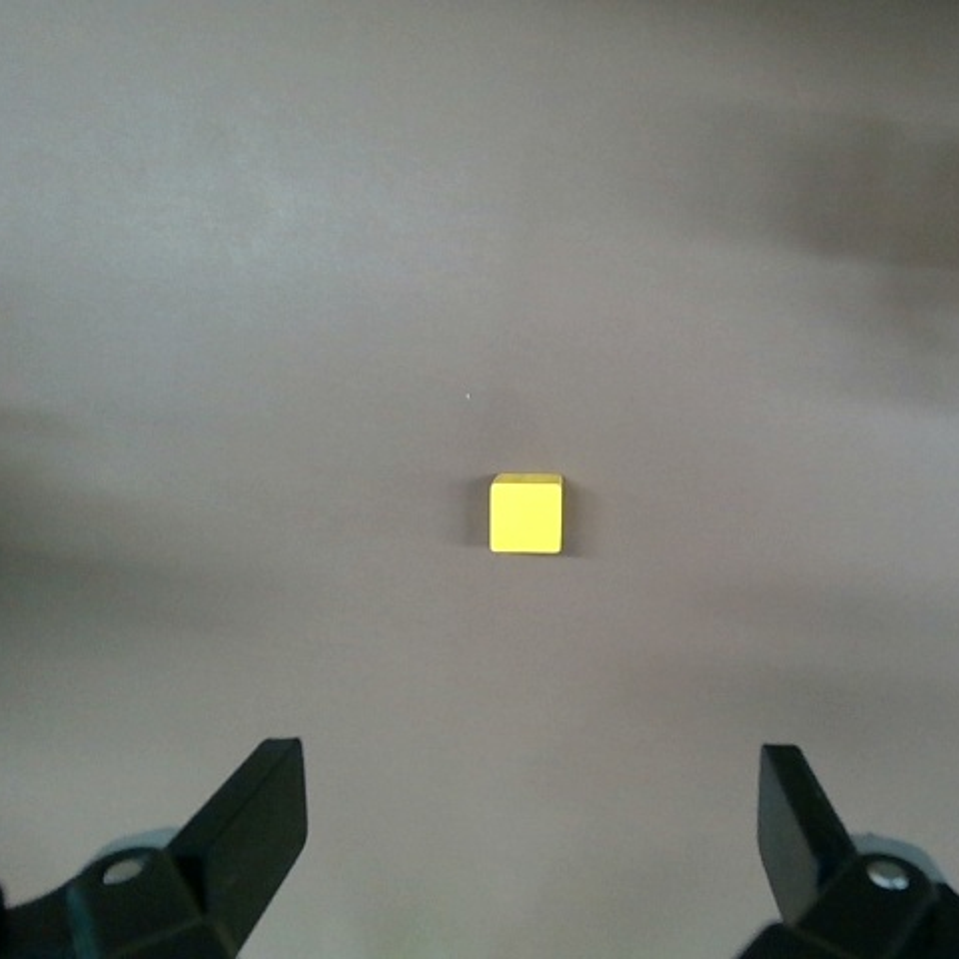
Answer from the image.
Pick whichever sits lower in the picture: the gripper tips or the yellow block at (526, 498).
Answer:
The gripper tips
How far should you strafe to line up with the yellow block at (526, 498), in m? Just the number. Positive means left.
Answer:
0.030
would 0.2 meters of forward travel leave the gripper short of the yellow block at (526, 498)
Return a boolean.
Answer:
True
